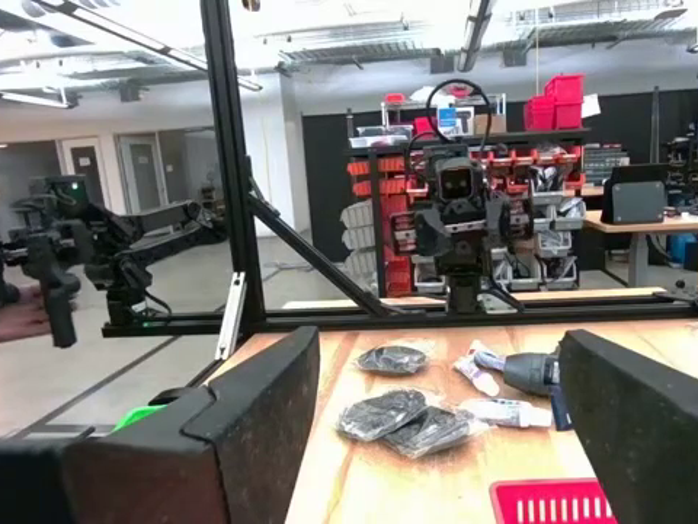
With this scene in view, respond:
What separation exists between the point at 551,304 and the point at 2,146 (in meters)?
6.30

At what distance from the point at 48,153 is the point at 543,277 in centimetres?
542.0

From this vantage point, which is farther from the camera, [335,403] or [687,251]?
[687,251]

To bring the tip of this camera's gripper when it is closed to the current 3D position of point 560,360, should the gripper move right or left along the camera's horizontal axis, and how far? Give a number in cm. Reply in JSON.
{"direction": "right", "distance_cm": 2.7}

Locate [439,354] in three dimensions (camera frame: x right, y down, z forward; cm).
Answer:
(12.7, 12.8, 63.8)

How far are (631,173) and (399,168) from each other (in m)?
1.14

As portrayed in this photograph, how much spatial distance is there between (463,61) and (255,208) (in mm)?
4735

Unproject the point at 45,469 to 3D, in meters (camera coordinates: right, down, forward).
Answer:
(-0.022, 0.015, 0.037)

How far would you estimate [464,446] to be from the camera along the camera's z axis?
1.397ft

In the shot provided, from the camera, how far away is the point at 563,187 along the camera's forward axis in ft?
7.16

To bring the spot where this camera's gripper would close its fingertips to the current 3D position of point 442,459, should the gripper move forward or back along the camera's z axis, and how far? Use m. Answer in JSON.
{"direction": "forward", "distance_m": 0.303}

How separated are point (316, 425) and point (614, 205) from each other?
2042 millimetres

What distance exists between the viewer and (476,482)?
376 mm

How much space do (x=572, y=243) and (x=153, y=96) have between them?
189.15 inches

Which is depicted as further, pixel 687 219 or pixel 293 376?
pixel 687 219

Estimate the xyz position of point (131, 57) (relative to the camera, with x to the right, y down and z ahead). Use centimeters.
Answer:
(-226.5, -214.5, 511.4)

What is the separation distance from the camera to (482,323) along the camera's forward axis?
2.395ft

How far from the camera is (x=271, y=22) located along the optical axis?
4.56 meters

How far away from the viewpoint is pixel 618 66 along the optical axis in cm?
451.9

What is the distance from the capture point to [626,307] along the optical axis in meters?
0.70

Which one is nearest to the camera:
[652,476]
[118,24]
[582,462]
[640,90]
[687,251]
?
[652,476]

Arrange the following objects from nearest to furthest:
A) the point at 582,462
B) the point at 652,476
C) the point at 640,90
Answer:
the point at 652,476
the point at 582,462
the point at 640,90

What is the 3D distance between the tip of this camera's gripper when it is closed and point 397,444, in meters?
0.35

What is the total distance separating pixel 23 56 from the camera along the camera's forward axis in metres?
4.89

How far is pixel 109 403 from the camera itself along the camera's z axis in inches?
98.35

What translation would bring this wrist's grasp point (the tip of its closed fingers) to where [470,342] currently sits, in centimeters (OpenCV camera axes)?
(15.7, 9.8, 55.9)

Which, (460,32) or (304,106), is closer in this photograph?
(460,32)
